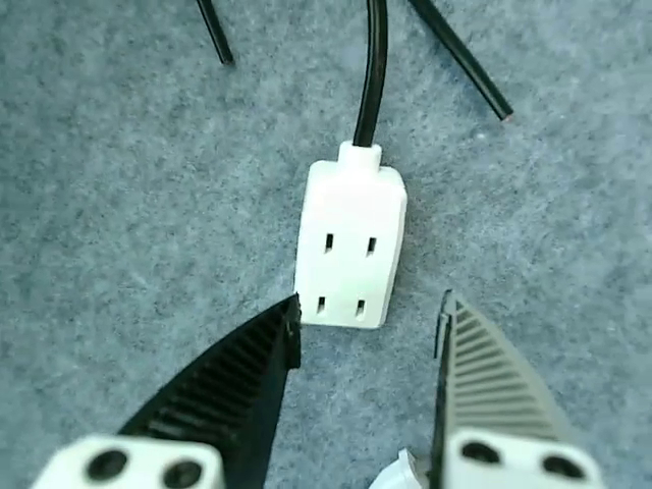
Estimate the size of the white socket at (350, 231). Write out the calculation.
Real span ~ 5.4 cm
Edge pixels: (339, 325), (361, 148)
Span in the image = sqrt((361 - 339)**2 + (325 - 148)**2) = 178 px
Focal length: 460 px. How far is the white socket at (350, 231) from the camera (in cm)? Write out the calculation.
Depth = focal length * real span / span in the image = 460 * 5.4 / 178 = 14.0 cm
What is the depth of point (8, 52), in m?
0.147
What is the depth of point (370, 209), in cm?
12.7
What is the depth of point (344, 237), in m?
0.130
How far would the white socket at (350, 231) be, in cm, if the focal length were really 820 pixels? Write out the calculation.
Depth = focal length * real span / span in the image = 820 * 5.4 / 178 = 24.9 cm
